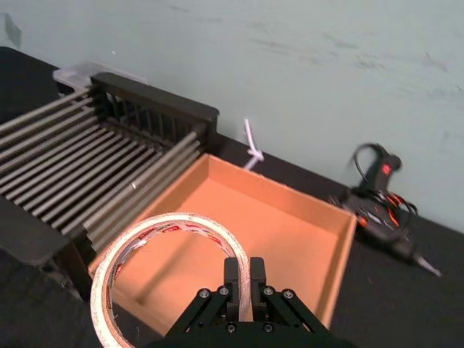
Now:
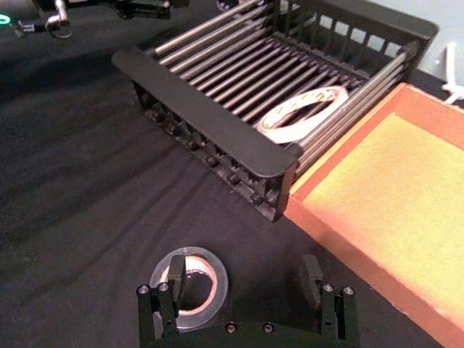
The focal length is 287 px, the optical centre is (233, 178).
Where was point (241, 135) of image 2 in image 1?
[20, 225]
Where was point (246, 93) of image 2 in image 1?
[73, 177]
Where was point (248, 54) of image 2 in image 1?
[82, 139]
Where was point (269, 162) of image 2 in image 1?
[41, 249]
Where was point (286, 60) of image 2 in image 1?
[117, 142]
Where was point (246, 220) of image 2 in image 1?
[58, 307]
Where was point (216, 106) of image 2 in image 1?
[0, 200]
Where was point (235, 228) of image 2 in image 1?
[44, 319]
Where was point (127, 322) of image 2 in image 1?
out of view
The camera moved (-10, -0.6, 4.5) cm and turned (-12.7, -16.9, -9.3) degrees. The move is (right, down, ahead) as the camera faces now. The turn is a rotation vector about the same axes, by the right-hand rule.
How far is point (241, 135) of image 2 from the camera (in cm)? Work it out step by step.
In image 1: (20, 225)
Lens distortion: small
Without the rotation = (20, 225) rotated by (12.7, 16.9, 9.3) degrees = (131, 135)
Parallax in x = 131 - 241 = -110 px
Pixels from centre = 131 - 233 = -102 px
Depth = (focal length · move right - pixels from centre · move ahead) / parallax = (287 · (-10) - (-102) · 4.5) / (-110) = (-2870 - (-459)) / (-110) = -2411 / (-110) = 21.9 cm
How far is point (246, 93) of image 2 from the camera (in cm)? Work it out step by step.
In image 1: (73, 177)
Lens distortion: small
Without the rotation = (73, 177) rotated by (12.7, 16.9, 9.3) degrees = (174, 98)
Parallax in x = 174 - 246 = -72 px
Pixels from centre = 174 - 233 = -59 px
Depth = (focal length · move right - pixels from centre · move ahead) / parallax = (287 · (-10) - (-59) · 4.5) / (-72) = (-2870 - (-265.5)) / (-72) = -2604.5 / (-72) = 36.2 cm
